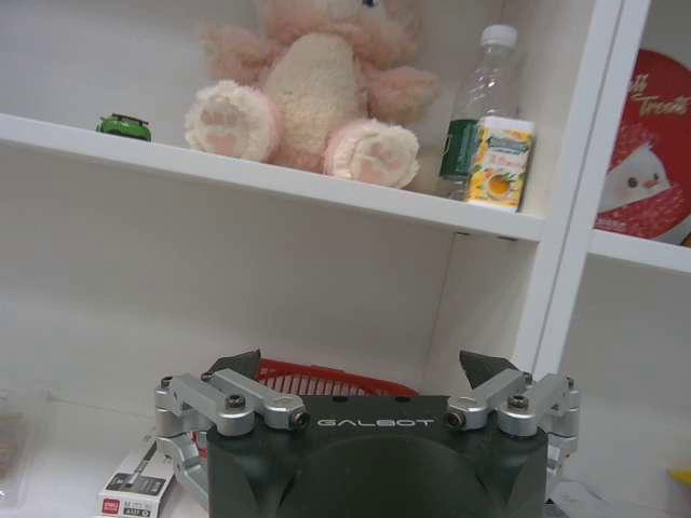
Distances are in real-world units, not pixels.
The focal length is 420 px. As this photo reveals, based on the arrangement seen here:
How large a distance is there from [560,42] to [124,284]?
1.840 feet

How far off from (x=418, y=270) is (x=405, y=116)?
20.8cm

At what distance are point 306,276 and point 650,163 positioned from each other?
1.396 ft

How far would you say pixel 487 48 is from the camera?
0.409 m

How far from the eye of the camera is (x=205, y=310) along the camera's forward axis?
1.862 feet

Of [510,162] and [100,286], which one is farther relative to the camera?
[100,286]

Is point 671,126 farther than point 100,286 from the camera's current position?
No

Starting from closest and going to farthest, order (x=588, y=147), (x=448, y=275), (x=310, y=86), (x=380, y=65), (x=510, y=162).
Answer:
(x=588, y=147) → (x=510, y=162) → (x=310, y=86) → (x=380, y=65) → (x=448, y=275)

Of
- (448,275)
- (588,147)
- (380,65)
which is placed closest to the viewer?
(588,147)

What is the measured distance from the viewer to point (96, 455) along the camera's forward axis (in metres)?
0.479

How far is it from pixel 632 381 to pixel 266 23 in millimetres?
659

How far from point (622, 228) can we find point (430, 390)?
293mm

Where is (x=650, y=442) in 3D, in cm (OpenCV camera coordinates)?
(43.6, 25.5, 58.9)

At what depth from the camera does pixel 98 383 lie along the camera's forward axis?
1.893 ft

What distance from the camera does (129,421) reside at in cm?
55.9

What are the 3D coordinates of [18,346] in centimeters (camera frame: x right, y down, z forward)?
(-44.0, 11.6, 57.1)

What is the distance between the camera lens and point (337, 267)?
0.562 metres

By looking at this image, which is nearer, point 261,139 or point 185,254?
point 261,139

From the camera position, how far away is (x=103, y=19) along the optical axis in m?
0.528

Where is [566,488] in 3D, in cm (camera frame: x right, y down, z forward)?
(30.3, 30.4, 56.2)

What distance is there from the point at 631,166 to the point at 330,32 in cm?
36.1

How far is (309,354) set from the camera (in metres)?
0.575

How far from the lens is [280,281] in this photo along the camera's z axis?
0.564 meters
